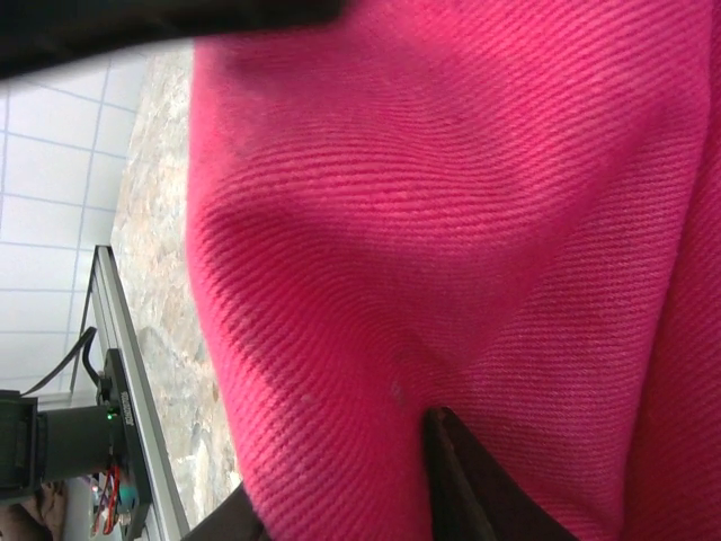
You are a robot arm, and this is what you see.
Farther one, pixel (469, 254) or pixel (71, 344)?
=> Pixel (71, 344).
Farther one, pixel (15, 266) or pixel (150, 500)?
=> Pixel (15, 266).
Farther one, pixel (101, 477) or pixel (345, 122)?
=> Pixel (101, 477).
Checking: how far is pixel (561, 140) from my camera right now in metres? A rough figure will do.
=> Around 0.06m.
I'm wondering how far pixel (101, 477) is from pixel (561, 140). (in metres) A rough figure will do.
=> Around 0.50m.
